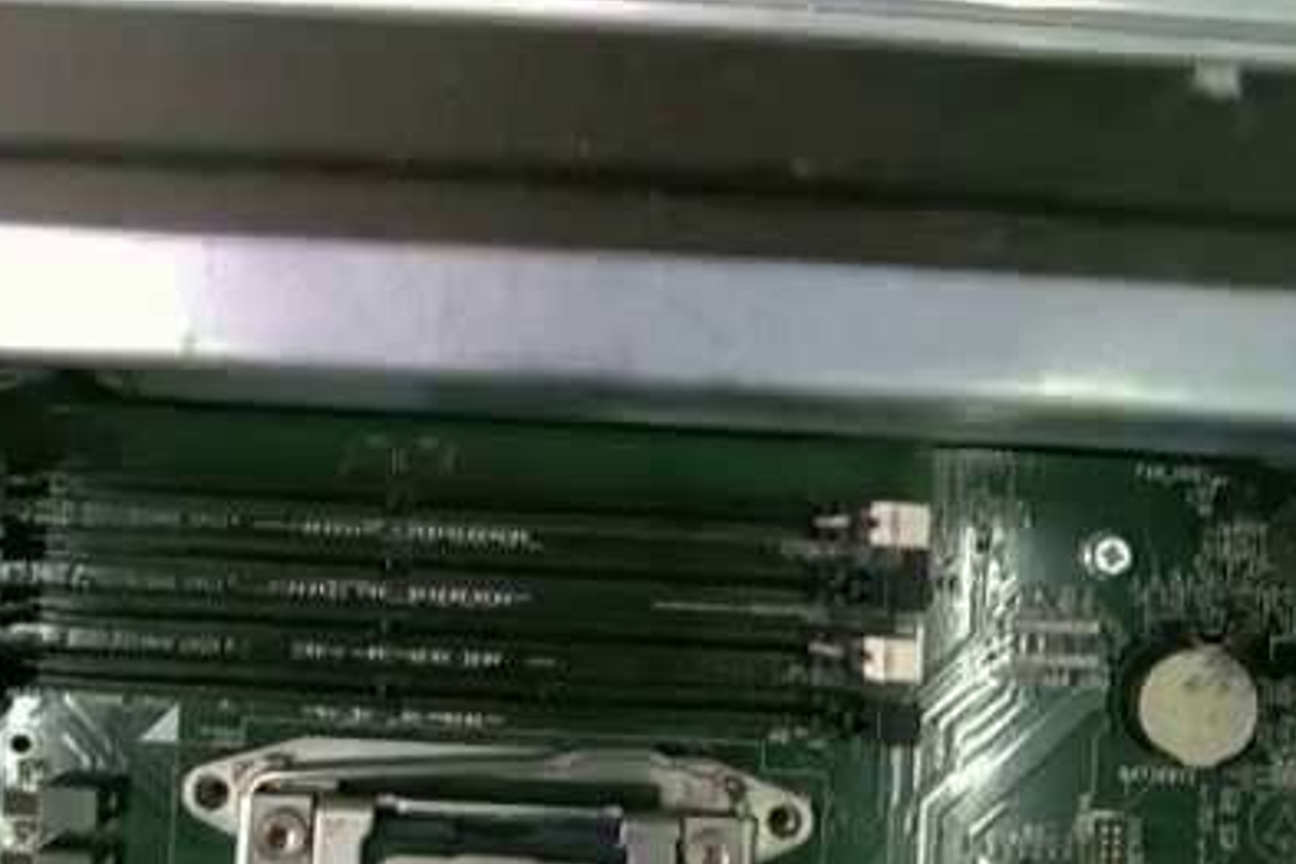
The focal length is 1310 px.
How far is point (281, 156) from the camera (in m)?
0.066
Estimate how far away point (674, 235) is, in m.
0.067
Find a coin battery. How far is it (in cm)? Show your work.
Pixel: (1195, 700)
Edges: (1119, 705), (1261, 705)
Span in pixels = 1261 - 1119 = 142 px
True span: about 2.3 cm
Distance = focal length * true span / span in pixels = 1310 * 2.3 / 142 = 21.2 cm
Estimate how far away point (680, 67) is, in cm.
6.6
